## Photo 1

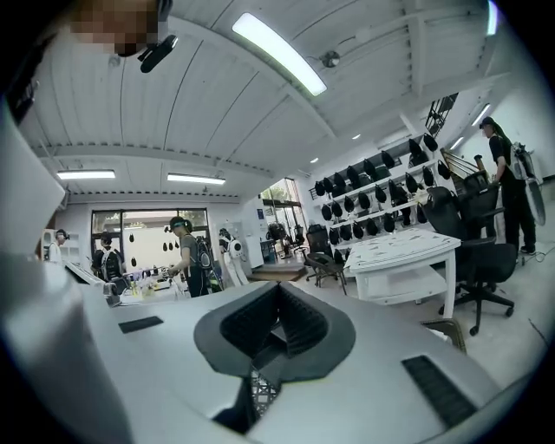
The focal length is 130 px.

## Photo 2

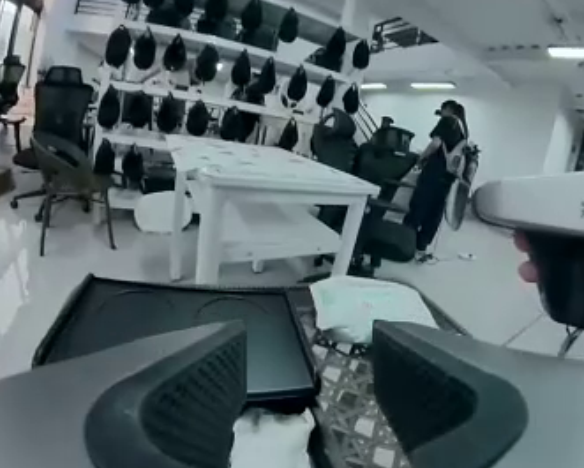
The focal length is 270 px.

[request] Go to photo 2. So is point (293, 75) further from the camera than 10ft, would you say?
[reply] nope
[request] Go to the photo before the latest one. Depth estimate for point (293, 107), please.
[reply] Depth: 5.7ft.
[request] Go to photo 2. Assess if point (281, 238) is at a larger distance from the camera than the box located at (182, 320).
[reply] yep
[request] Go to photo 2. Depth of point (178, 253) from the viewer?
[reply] It's about 4.7ft away.
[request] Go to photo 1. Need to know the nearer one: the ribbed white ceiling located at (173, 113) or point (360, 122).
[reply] The ribbed white ceiling located at (173, 113) is nearer.
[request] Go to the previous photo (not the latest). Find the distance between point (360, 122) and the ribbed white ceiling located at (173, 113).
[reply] Around 10.4ft.
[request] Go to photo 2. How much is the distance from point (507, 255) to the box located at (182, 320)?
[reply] Approximately 12.0ft.
